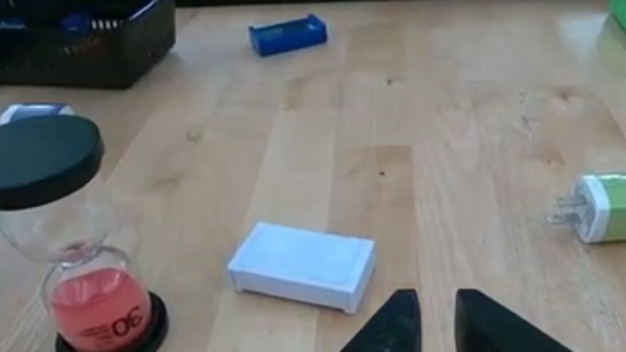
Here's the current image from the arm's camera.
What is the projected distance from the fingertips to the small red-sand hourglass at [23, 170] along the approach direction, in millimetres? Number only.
68

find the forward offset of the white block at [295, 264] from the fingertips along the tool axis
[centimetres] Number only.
13

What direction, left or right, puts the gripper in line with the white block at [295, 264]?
left

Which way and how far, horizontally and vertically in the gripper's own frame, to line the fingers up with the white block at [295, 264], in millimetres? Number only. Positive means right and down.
-49, 53

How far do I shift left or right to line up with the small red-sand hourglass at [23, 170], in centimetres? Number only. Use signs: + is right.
-12

